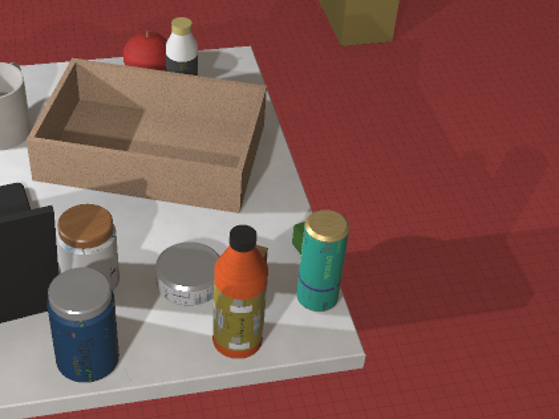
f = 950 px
(1) So is the can near (x=321, y=260) further from the camera than 2 m, would you say?
Solution: no
(2) So is point (x=372, y=198) further from the camera than 1 m, would you say?
Solution: yes
(3) So is point (x=357, y=122) further from the camera than 1.5 m, would you say?
Solution: yes
(4) So is point (x=225, y=117) further from the camera than 0.78 m, would you say?
Solution: yes
